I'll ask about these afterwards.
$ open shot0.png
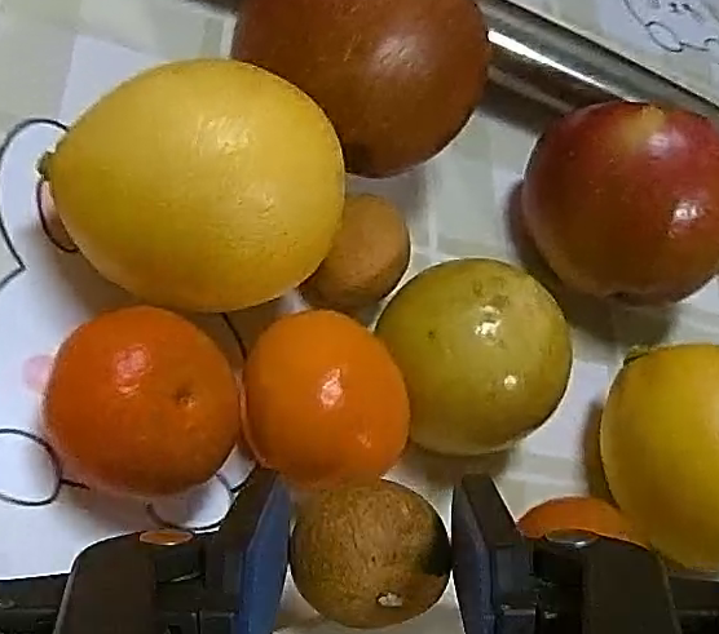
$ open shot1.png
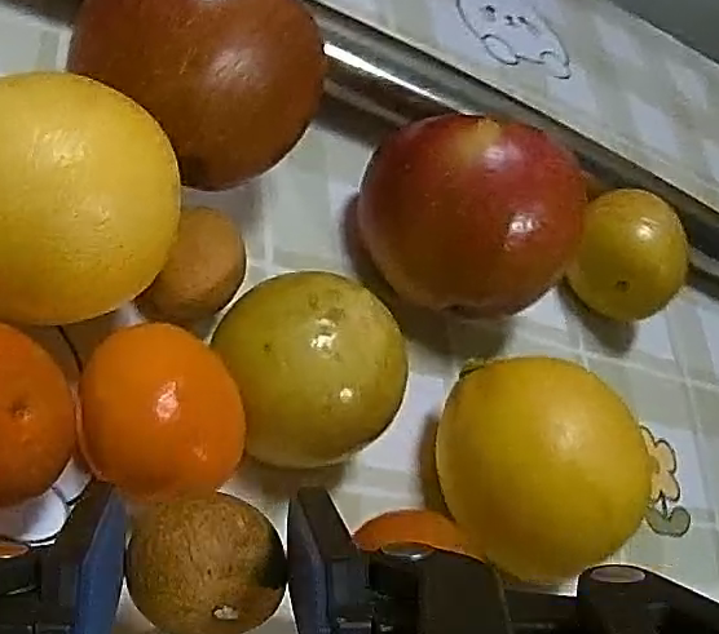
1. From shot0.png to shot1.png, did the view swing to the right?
Yes
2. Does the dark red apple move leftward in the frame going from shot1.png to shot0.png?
No
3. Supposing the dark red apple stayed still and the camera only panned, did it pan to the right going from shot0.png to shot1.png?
Yes
